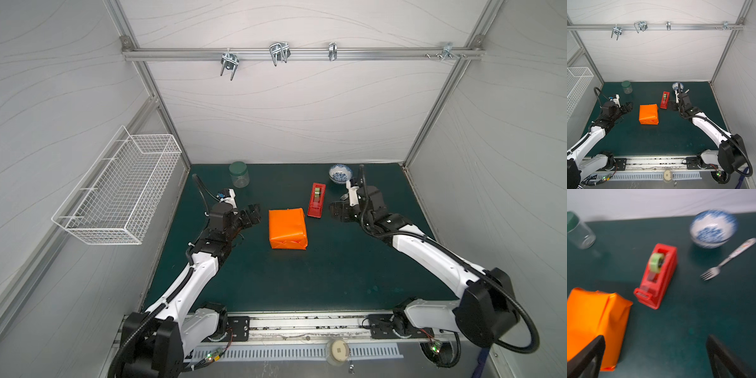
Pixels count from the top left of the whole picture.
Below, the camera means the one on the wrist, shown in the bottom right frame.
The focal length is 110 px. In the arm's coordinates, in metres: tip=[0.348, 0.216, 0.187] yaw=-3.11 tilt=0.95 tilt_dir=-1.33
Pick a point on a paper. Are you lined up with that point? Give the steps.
Paper: pixel (584, 323)
Going straight down, the gripper lands at: (675, 336)
Error right in the image ~ -0.179 m
Error up in the image ~ 0.028 m
Image right, in the arm's axes = (cos(yaw), sin(yaw)) = (cos(-3.11), sin(-3.11)) = (-1.000, -0.032)
Image up, in the arm's axes = (-sin(yaw), cos(yaw)) = (0.032, -1.000)
Move = error right * image right + error up * image up = -0.179 * (-1.000, -0.032) + 0.028 * (0.032, -1.000) = (0.180, -0.022) m
Target = tip + move = (0.348, 0.216) + (0.180, -0.022) = (0.528, 0.194) m
Length of the move = sqrt(0.180**2 + (-0.022)**2) = 0.181 m
Lined up (within 0.02 m)? 0.181 >= 0.02, so no
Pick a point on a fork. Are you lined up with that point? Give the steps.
Fork: pixel (728, 259)
Going straight down, the gripper lands at: (675, 336)
Error right in the image ~ 0.163 m
Error up in the image ~ 0.178 m
Image right, in the arm's axes = (cos(yaw), sin(yaw)) = (cos(-3.11), sin(-3.11)) = (-1.000, -0.032)
Image up, in the arm's axes = (-sin(yaw), cos(yaw)) = (0.032, -1.000)
Move = error right * image right + error up * image up = 0.163 * (-1.000, -0.032) + 0.178 * (0.032, -1.000) = (-0.157, -0.183) m
Target = tip + move = (0.348, 0.216) + (-0.157, -0.183) = (0.191, 0.033) m
Length of the move = sqrt((-0.157)**2 + (-0.183)**2) = 0.241 m
Lined up (within 0.02 m)? 0.241 >= 0.02, so no
